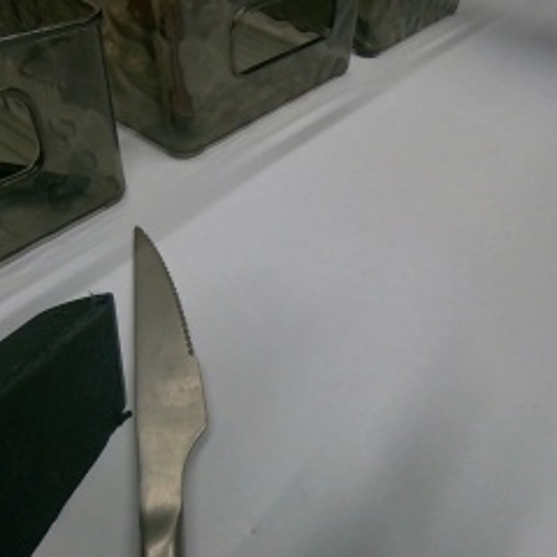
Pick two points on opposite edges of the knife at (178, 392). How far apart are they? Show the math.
Real span ≈ 2.1 cm
Edges: (135, 392), (203, 392)
Span in the image = 203 - 135 = 68 px
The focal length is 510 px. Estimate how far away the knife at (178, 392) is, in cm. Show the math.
Distance = focal length · real span / span in the image = 510 · 2.1 / 68 = 15.8 cm
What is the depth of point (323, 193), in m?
0.243
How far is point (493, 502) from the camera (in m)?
0.152
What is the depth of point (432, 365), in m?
0.184
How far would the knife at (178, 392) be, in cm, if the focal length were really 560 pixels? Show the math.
Distance = focal length · real span / span in the image = 560 · 2.1 / 68 = 17.3 cm
